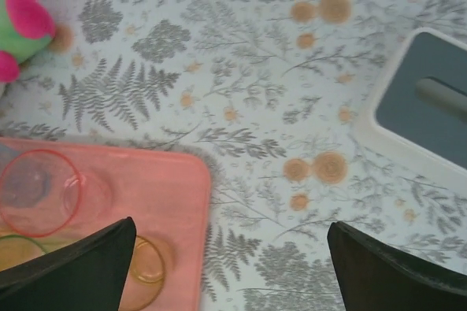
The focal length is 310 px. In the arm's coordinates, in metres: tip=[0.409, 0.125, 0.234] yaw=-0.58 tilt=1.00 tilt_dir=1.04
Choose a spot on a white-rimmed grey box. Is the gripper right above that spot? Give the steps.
White-rimmed grey box: pixel (430, 102)
Going straight down, the gripper lands at: (246, 227)
Error right in the image: about 0.190 m
Error up in the image: about 0.128 m
Image right, in the arm's axes = (cos(yaw), sin(yaw)) = (cos(-0.58), sin(-0.58)) = (0.836, -0.548)
Image up, in the arm's axes = (-sin(yaw), cos(yaw)) = (0.548, 0.836)
Move = error right * image right + error up * image up = 0.190 * (0.836, -0.548) + 0.128 * (0.548, 0.836) = (0.229, 0.003) m
New position = tip + move = (0.409, 0.125) + (0.229, 0.003) = (0.638, 0.128) m
Distance to move = sqrt(0.229^2 + 0.003^2) = 0.229 m
Lined up (within 0.02 m)? 0.229 >= 0.02, so no
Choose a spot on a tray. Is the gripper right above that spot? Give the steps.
Tray: pixel (183, 205)
Going straight down, the gripper lands at: (246, 227)
Error right in the image: about -0.076 m
Error up in the image: about 0.026 m
Image right, in the arm's axes = (cos(yaw), sin(yaw)) = (cos(-0.58), sin(-0.58)) = (0.836, -0.548)
Image up, in the arm's axes = (-sin(yaw), cos(yaw)) = (0.548, 0.836)
Move = error right * image right + error up * image up = -0.076 * (0.836, -0.548) + 0.026 * (0.548, 0.836) = (-0.049, 0.063) m
New position = tip + move = (0.409, 0.125) + (-0.049, 0.063) = (0.360, 0.188) m
Distance to move = sqrt((-0.049)^2 + 0.063^2) = 0.080 m
Lined up (within 0.02 m)? 0.080 >= 0.02, so no
